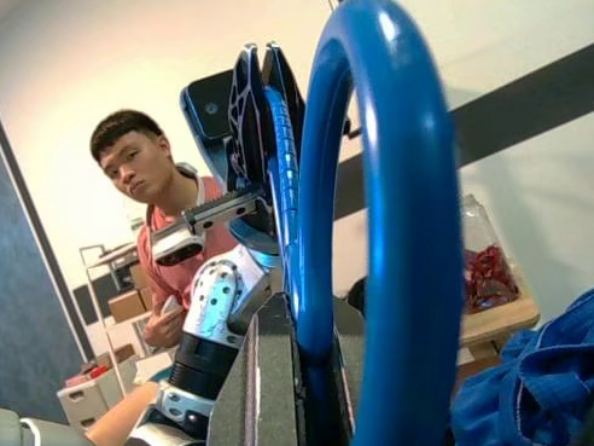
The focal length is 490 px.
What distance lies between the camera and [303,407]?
74 mm

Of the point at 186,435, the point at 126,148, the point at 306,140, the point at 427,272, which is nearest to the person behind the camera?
the point at 427,272

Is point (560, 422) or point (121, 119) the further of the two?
point (121, 119)

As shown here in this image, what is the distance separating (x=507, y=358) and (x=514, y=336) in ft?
0.075

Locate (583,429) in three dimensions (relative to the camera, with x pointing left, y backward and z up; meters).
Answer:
(-0.195, -0.340, -0.141)

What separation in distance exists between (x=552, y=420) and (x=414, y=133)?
0.408 m

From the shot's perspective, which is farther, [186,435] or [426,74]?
[186,435]

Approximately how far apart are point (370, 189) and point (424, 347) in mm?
16

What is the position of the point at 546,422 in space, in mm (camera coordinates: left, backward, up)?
(-195, -389, -157)

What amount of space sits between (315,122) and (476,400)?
0.451 metres

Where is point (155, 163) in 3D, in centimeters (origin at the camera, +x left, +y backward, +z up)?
(30.0, -100.8, 12.5)

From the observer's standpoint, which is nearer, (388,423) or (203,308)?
(388,423)

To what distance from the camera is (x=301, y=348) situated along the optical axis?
3.06 inches

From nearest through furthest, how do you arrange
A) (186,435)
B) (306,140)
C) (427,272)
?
1. (427,272)
2. (306,140)
3. (186,435)

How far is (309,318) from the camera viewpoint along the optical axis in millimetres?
77

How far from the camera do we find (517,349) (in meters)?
0.472

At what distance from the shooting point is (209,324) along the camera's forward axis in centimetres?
33.0

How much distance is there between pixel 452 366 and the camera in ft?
0.158

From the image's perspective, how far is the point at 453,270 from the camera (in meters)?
0.047

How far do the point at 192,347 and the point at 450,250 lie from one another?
1.023 feet

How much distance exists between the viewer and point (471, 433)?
1.427ft

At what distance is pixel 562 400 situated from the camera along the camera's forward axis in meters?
0.361
